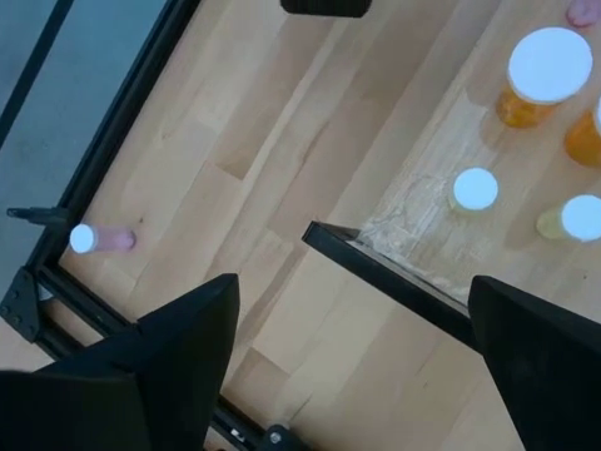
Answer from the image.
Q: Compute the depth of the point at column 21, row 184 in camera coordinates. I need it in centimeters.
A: The camera is 152.0 centimeters from the point at column 21, row 184.
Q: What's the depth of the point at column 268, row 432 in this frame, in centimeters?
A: It's about 35.8 centimeters away.
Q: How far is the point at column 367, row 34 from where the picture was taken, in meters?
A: 0.382 meters, roughly.
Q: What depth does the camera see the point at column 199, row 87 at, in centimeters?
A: 42.8 centimeters, roughly.
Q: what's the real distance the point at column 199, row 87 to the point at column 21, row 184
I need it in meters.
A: Just about 1.426 meters.
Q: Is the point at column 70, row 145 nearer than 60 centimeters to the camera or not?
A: no
